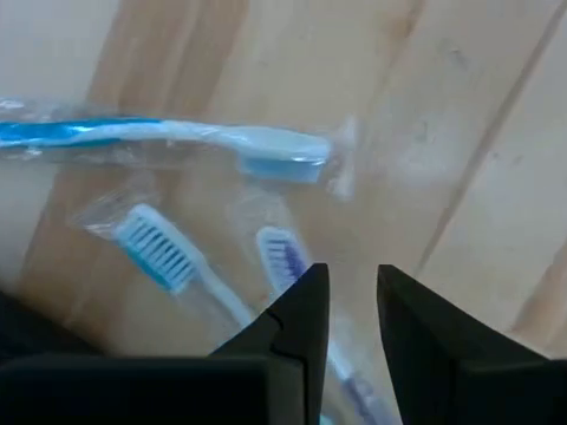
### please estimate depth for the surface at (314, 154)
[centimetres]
13.1

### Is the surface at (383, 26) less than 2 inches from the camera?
no

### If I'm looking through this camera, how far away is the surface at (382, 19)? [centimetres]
12.6

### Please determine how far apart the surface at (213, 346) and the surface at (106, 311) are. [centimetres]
4.1

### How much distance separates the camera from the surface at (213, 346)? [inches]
5.9

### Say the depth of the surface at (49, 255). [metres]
0.146

